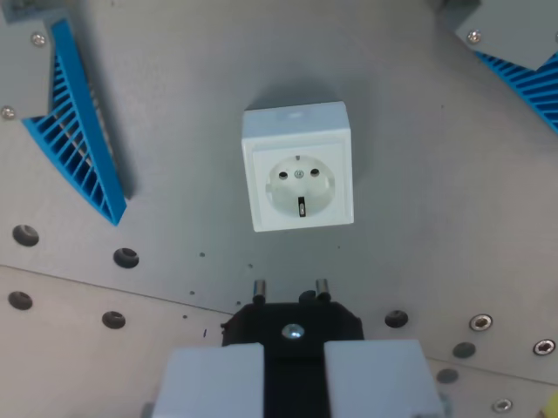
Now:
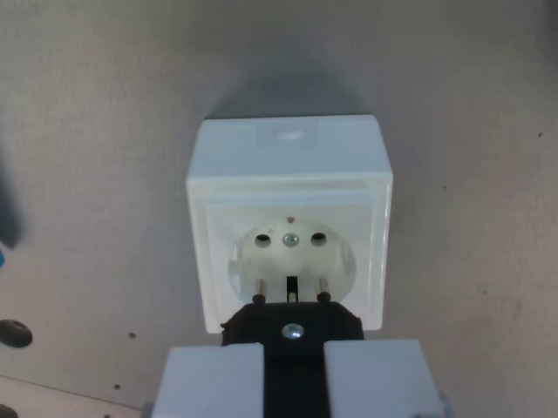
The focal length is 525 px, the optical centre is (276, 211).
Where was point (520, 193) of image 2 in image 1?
[436, 144]
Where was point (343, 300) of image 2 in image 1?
[330, 205]
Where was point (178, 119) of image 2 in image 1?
[229, 111]
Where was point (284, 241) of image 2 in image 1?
[295, 175]
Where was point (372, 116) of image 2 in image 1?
[342, 101]
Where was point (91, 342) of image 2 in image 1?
[176, 261]
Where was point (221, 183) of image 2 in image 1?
[259, 140]
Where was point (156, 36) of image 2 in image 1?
[216, 64]
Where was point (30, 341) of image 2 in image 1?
[137, 263]
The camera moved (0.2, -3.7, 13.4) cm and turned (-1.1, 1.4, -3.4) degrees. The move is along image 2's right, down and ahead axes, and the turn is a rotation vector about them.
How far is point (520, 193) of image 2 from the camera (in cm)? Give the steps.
Match in image 1: (436, 144)
Lens distortion: small
Without the rotation = (436, 144) rotated by (1.1, -1.4, 3.4) degrees = (426, 143)
Parallax in x = 426 − 520 = -94 px
Pixels from centre = 426 − 276 = 150 px
Depth = (focal length × move right − pixels from centre × move ahead) / parallax = (525 × 0.2 − 150 × 13.4) / (-94) = (105 − 2010) / (-94) = -1905 / (-94) = 20.3 cm
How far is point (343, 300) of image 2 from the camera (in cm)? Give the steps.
Match in image 1: (330, 205)
Lens distortion: small
Without the rotation = (330, 205) rotated by (1.1, -1.4, 3.4) degrees = (318, 198)
Parallax in y = 198 − 300 = -102 px
Pixels from centre = 198 − 211 = -13 px
Depth = (focal length × move down − pixels from centre × move ahead) / parallax = (525 × (-3.7) − (-13) × 13.4) / (-102) = (-1942.5 − (-174.2)) / (-102) = -1768.3 / (-102) = 17.3 cm
